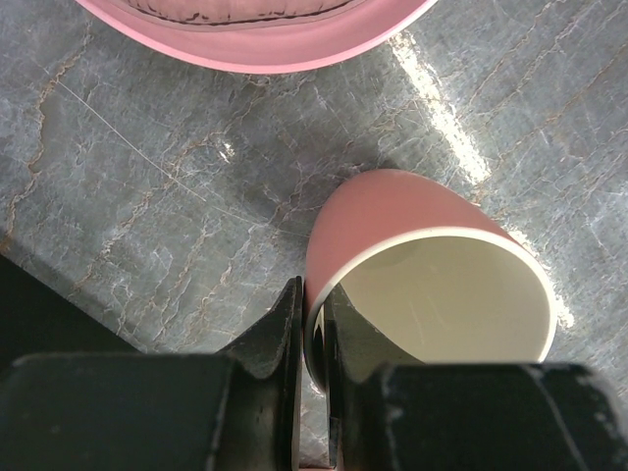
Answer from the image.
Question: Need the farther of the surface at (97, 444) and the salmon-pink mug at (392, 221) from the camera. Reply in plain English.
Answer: The salmon-pink mug at (392, 221) is deeper.

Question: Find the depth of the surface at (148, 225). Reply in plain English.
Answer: The camera is 0.205 m from the surface at (148, 225).

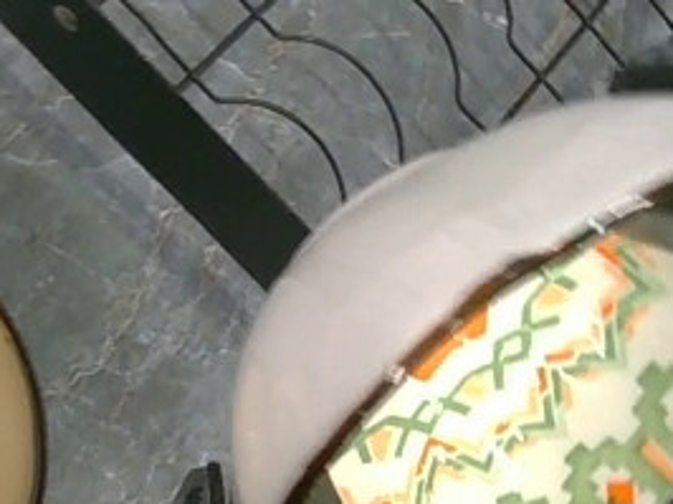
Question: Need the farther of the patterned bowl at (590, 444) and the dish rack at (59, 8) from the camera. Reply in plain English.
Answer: The dish rack is deeper.

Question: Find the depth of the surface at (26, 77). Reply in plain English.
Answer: The camera is 0.329 m from the surface at (26, 77).

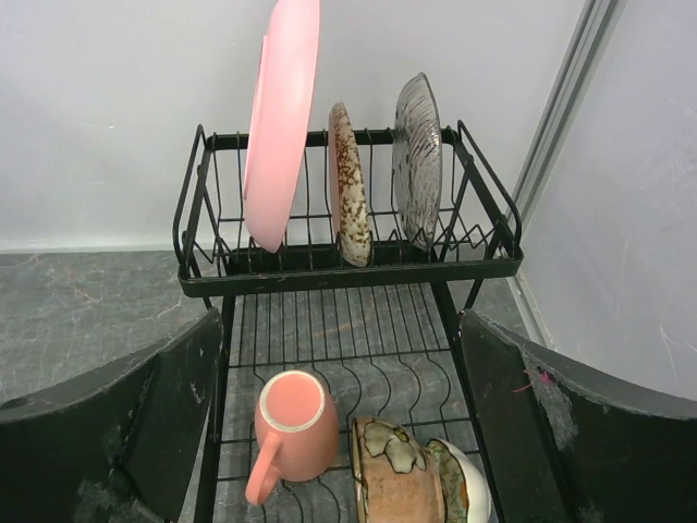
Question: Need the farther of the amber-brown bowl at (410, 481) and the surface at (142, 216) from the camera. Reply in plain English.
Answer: The surface at (142, 216) is deeper.

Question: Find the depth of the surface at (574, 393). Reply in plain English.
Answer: The camera is 0.078 m from the surface at (574, 393).

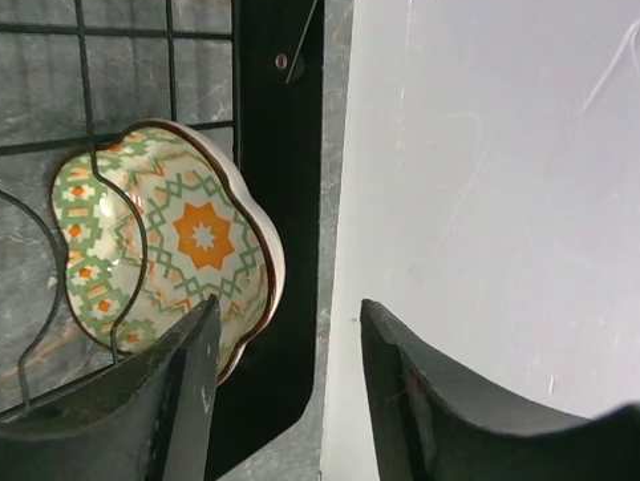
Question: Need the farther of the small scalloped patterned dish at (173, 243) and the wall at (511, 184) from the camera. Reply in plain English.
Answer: The wall is deeper.

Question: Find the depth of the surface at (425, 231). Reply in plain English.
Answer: The camera is 0.370 m from the surface at (425, 231).

